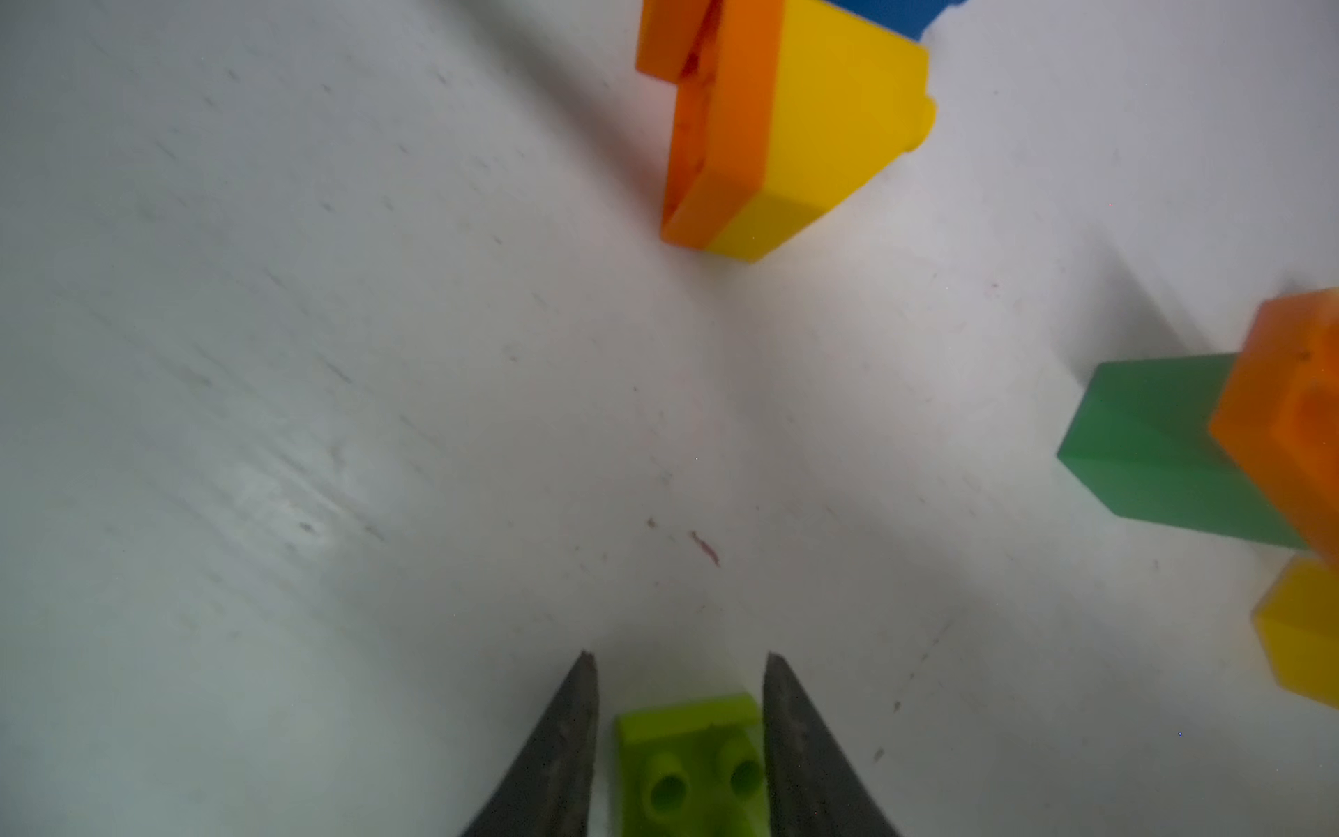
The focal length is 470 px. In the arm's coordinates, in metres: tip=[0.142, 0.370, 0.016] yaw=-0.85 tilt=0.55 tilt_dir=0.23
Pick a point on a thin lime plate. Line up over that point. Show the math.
Thin lime plate: at (689, 768)
Where the gripper would land: (664, 666)
Offset right in the image ≈ 0.002 m
Offset up in the image ≈ -0.015 m
Image right, in the arm's axes = (cos(yaw), sin(yaw)) = (cos(-0.85), sin(-0.85)) = (0.660, -0.751)
Image up, in the arm's axes = (-sin(yaw), cos(yaw)) = (0.751, 0.660)
Move = offset right × image right + offset up × image up = 0.002 × (0.660, -0.751) + (-0.015) × (0.751, 0.660) = (-0.010, -0.011) m
Target = tip + move = (0.142, 0.370) + (-0.010, -0.011) = (0.132, 0.359) m
Length of the move = √((-0.010)² + (-0.011)²) = 0.015 m
Lined up before moving (within 0.02 m)? 0.015 < 0.02, so yes
